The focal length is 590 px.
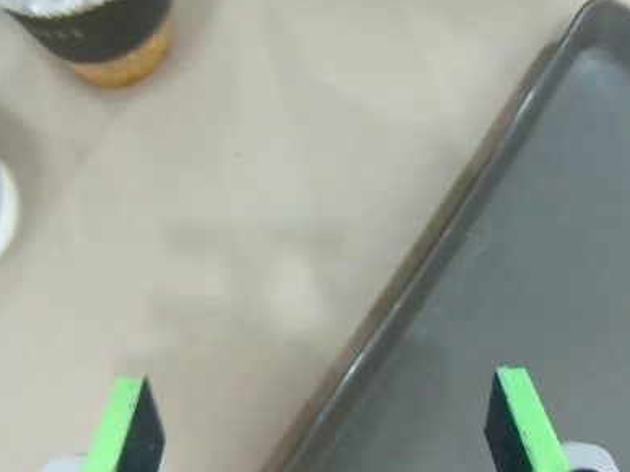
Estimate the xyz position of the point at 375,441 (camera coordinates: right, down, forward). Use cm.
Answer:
(2.8, 10.1, 27.8)

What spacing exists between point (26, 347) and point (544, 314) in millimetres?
264

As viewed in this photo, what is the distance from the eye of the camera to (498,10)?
30.5cm

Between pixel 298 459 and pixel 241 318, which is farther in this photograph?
pixel 241 318

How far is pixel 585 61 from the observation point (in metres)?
0.307

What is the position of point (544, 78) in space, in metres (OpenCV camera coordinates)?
(0.114, -0.079, 0.272)

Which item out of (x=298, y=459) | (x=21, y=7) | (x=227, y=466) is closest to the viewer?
(x=21, y=7)

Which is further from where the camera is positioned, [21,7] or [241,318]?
[241,318]

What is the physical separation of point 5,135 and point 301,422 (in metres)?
0.204

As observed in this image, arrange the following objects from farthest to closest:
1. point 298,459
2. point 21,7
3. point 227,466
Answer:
point 227,466
point 298,459
point 21,7

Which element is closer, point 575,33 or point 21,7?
point 21,7

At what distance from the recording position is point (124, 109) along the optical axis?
277 millimetres

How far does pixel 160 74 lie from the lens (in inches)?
11.02

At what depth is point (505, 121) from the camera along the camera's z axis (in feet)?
0.986

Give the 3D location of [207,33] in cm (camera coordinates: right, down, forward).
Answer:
(-5.6, -10.1, 28.4)

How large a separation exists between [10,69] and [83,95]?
4.6cm

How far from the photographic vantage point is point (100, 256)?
0.271m

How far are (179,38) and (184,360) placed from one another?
0.518 feet

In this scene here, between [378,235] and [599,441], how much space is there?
0.174 meters

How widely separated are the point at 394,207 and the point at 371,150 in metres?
0.031

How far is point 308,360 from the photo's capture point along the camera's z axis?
28.0cm

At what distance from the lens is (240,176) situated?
282 mm

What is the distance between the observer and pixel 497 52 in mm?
303
